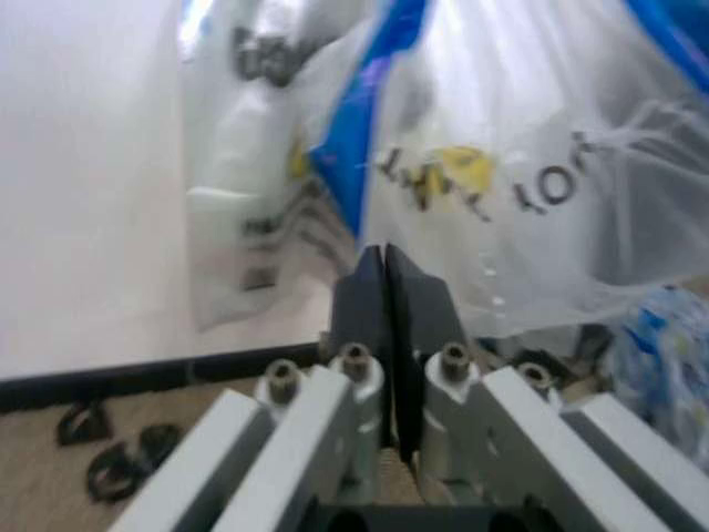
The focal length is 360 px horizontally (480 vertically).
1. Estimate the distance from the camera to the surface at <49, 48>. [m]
The distance from the camera to the surface at <49, 48> is 0.306 m.
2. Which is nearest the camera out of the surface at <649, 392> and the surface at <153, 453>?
Of the surface at <153, 453> and the surface at <649, 392>, the one nearer the lens is the surface at <153, 453>.
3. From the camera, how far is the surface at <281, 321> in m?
The surface at <281, 321> is at a depth of 0.609 m.
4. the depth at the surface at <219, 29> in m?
From where the picture was taken, the surface at <219, 29> is about 0.312 m away.
